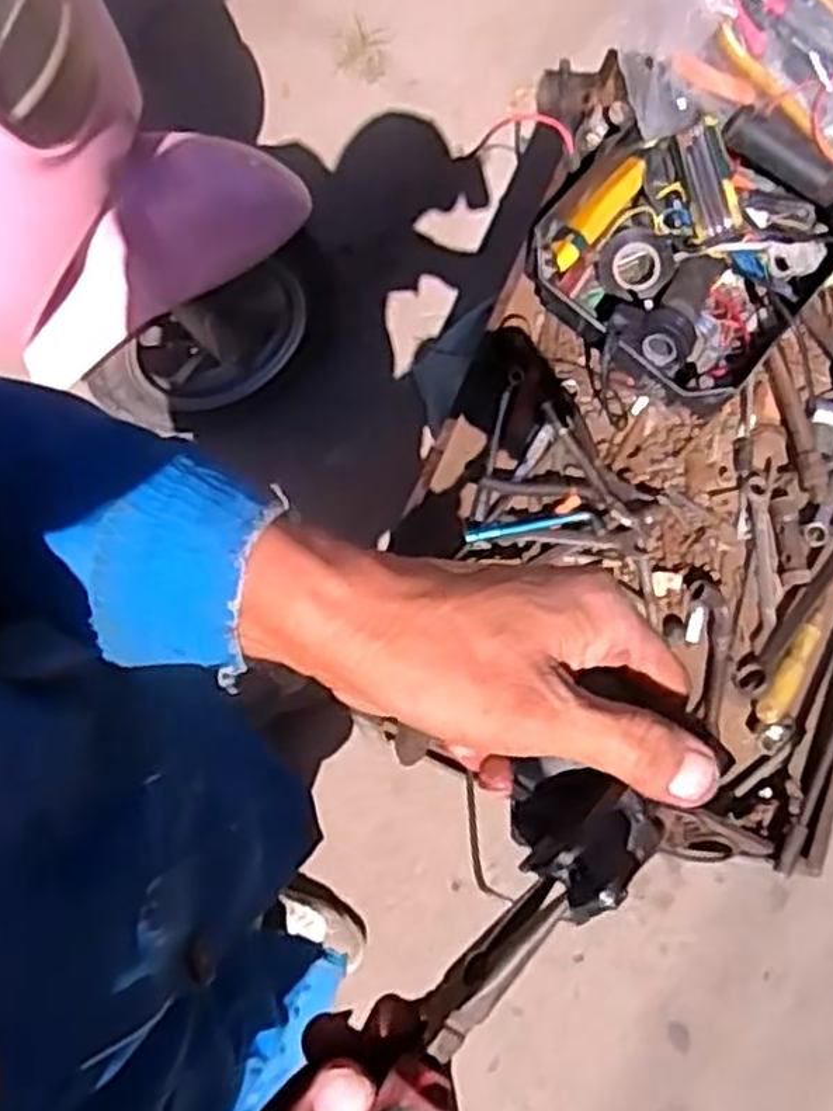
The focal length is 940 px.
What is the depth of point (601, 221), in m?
0.788
